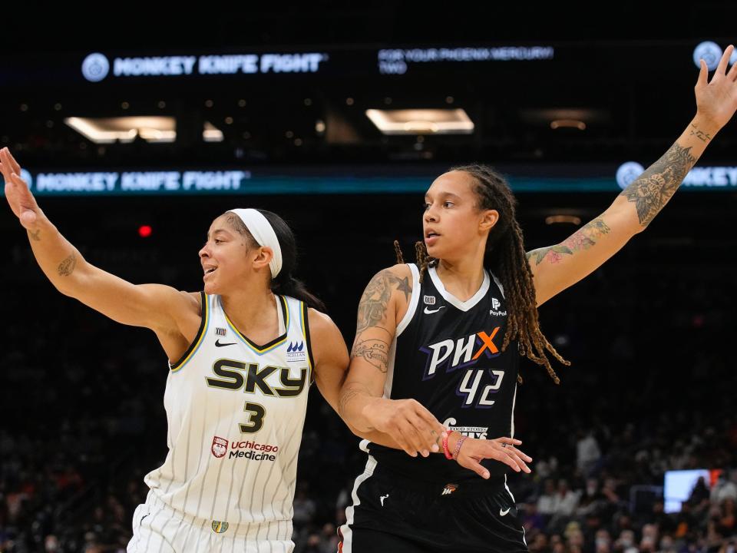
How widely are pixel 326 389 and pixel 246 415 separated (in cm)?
38

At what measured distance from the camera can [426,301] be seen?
404cm

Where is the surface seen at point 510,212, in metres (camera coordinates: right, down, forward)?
(0.60, -0.27, 4.29)

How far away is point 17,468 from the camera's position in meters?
19.5

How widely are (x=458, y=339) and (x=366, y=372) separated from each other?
0.39 metres

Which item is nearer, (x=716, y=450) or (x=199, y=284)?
(x=716, y=450)

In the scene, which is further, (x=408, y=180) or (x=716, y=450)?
(x=408, y=180)

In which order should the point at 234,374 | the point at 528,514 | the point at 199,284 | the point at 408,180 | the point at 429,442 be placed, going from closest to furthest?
the point at 429,442, the point at 234,374, the point at 528,514, the point at 408,180, the point at 199,284

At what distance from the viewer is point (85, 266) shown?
3795mm

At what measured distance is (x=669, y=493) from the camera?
1396cm

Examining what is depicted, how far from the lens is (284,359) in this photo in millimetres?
4039

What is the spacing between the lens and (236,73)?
1892 centimetres

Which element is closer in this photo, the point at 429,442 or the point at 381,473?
the point at 429,442

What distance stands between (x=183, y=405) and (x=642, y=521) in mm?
10484

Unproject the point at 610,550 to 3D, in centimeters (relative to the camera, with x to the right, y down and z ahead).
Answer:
(297, 335, 1251)

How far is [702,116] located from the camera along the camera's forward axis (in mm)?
4555

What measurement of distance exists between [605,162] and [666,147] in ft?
4.17

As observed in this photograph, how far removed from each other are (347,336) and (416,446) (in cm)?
1955

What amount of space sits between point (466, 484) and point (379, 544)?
1.32 feet

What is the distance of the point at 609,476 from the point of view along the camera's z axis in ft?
50.0

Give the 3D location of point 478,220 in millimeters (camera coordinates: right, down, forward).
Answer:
(449, -230, 4164)

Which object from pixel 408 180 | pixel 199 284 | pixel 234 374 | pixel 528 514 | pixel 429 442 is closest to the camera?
pixel 429 442

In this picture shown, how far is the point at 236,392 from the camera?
12.9 ft
